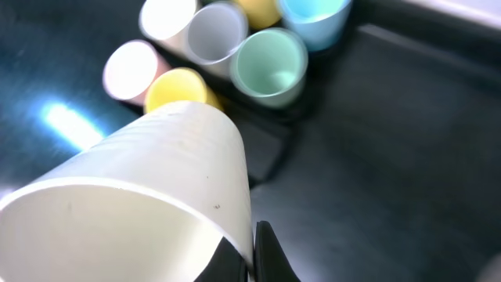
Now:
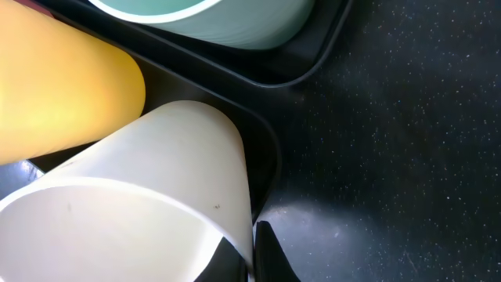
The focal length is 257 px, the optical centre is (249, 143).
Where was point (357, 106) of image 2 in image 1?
[312, 132]
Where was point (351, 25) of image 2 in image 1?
[312, 102]
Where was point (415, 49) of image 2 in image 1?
[335, 113]
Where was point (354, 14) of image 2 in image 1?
[313, 98]
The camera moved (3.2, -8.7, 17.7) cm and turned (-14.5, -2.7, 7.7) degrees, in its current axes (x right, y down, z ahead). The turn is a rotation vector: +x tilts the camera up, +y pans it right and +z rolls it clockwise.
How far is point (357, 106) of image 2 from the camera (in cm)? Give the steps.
Same point in image 1: (312, 132)
Lens distortion: small
Without the rotation = (312, 132) rotated by (14.5, 2.7, -7.7) degrees = (322, 54)
Parallax in y = 54 - 106 = -52 px
Pixels from centre = 54 - 143 = -89 px
Depth = (focal length · move down - pixels from centre · move ahead) / parallax = (257 · (-8.7) - (-89) · 17.7) / (-52) = (-2235.9 - (-1575.3)) / (-52) = -660.6 / (-52) = 12.7 cm
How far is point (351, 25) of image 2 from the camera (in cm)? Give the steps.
Same point in image 1: (312, 102)
Lens distortion: small
Without the rotation = (312, 102) rotated by (14.5, 2.7, -7.7) degrees = (319, 20)
Parallax in x = 319 - 351 = -32 px
Pixels from centre = 319 - 249 = 70 px
Depth = (focal length · move right - pixels from centre · move ahead) / parallax = (257 · 3.2 - 70 · 17.7) / (-32) = (822.4 - 1239) / (-32) = -416.6 / (-32) = 13.0 cm
